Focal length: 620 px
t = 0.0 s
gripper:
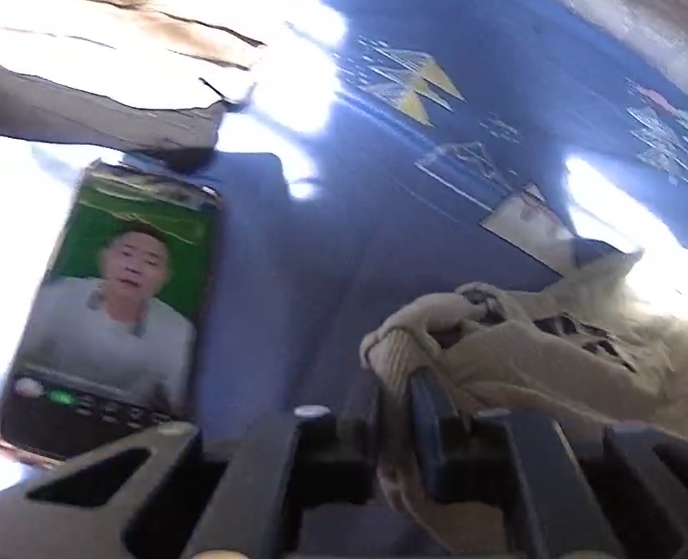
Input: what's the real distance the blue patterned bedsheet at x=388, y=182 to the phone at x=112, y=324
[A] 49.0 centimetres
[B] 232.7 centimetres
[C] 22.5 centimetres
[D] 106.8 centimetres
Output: C
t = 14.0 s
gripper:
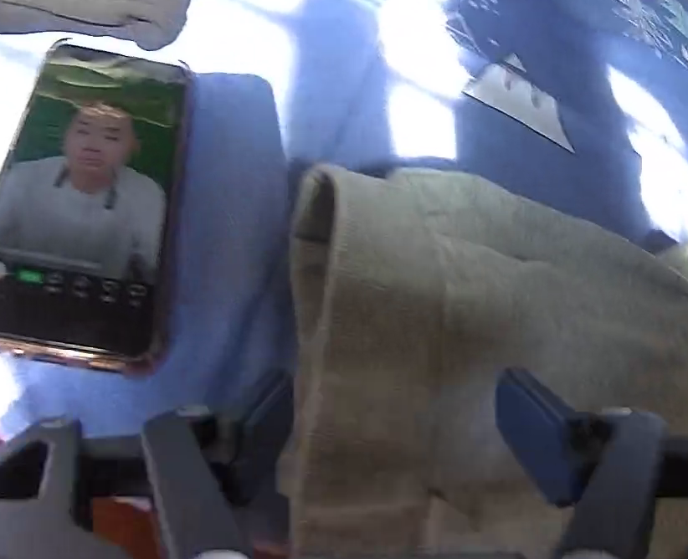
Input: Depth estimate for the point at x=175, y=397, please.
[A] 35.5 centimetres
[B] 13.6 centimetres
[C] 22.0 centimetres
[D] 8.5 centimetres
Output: C
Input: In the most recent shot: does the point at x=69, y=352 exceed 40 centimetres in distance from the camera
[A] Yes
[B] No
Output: B
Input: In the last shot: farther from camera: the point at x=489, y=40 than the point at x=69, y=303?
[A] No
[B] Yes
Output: B
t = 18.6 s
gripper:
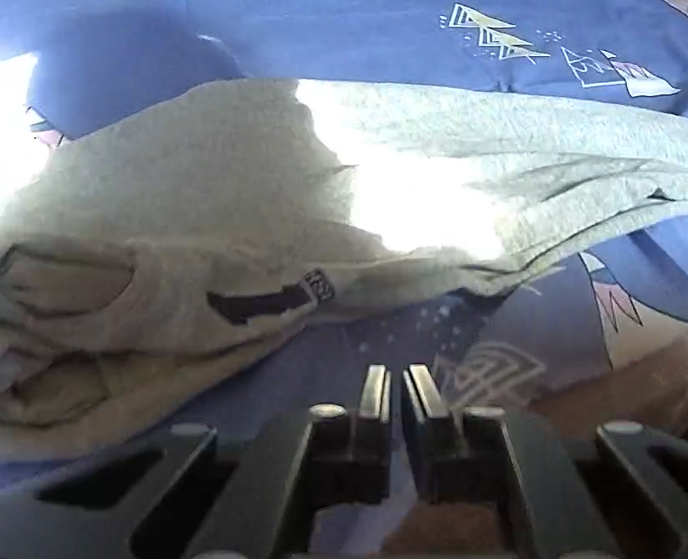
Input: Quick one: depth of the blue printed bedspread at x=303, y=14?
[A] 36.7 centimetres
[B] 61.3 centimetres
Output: B
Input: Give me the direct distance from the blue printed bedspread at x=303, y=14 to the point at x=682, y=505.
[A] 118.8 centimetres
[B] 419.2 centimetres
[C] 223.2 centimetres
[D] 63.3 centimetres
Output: D
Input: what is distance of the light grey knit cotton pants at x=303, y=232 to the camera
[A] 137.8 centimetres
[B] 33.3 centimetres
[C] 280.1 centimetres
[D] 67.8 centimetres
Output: B
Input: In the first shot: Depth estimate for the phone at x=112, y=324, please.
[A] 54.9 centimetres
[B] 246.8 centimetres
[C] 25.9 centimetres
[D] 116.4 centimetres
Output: C
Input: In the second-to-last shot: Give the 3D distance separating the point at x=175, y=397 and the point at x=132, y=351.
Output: 2.3 centimetres
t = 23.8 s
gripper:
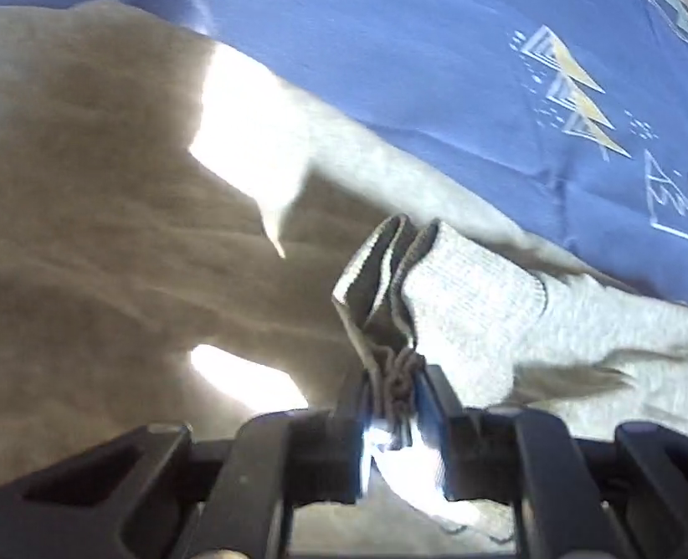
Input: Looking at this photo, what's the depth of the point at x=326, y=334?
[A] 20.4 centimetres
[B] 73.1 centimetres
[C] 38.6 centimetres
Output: A
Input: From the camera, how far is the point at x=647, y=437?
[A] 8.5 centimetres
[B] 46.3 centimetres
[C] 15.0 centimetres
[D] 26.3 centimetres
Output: A
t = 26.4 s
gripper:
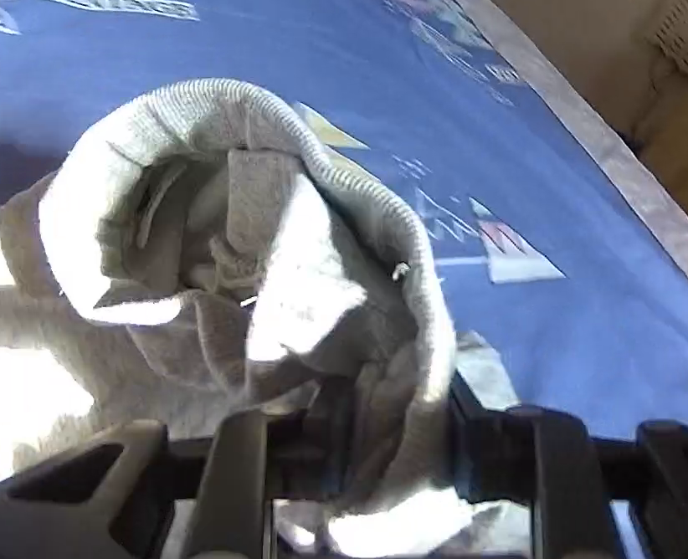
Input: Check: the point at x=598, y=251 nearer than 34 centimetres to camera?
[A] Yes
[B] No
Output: B
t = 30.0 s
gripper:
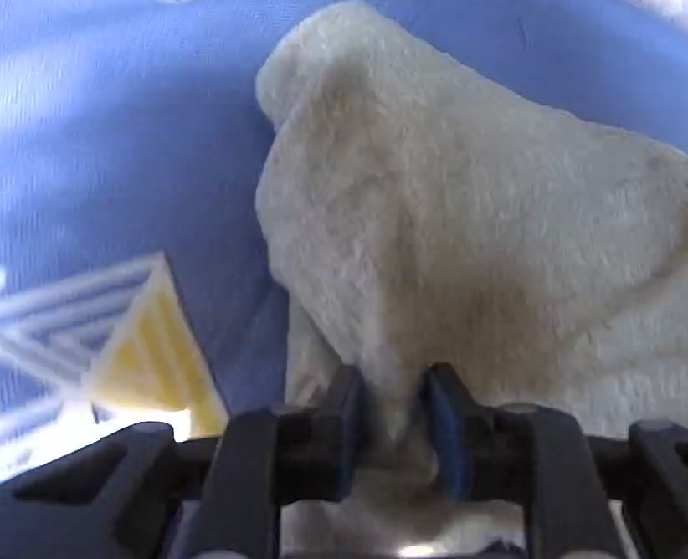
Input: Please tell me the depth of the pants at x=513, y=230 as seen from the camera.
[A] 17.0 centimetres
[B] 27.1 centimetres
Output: A
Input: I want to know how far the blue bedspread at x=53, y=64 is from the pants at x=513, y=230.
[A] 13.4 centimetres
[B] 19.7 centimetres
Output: B
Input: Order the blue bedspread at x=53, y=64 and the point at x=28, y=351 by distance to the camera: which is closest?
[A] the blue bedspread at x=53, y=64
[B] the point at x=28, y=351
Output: B
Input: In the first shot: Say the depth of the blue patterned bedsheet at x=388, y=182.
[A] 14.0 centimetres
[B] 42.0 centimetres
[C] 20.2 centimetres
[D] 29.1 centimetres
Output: B
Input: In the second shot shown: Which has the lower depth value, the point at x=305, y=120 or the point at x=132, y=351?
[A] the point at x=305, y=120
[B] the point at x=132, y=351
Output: B
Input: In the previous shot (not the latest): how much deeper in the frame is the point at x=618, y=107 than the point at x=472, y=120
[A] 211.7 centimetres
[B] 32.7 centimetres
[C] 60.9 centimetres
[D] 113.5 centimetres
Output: D
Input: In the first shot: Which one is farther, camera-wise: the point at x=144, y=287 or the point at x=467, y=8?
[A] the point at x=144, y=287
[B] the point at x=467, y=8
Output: B
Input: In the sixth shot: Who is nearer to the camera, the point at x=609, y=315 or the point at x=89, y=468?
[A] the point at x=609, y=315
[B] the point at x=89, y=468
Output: B
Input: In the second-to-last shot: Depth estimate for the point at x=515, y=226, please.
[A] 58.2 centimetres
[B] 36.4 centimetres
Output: A
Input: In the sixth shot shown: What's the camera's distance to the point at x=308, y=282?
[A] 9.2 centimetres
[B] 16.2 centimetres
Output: B
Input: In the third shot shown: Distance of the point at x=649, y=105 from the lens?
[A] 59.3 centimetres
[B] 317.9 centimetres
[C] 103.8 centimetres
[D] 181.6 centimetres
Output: A
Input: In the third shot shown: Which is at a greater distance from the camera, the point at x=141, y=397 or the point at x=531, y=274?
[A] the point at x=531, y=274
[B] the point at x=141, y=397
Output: A
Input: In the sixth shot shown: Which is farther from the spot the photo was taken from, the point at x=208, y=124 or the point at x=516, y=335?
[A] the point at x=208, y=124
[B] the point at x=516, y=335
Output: A
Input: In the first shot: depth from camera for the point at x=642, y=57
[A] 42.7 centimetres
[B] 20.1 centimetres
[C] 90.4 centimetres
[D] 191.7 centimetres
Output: C
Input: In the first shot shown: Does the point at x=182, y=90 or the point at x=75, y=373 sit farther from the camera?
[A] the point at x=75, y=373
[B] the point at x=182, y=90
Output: B
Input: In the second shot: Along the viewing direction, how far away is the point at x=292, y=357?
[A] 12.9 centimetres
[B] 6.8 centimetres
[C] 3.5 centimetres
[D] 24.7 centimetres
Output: D
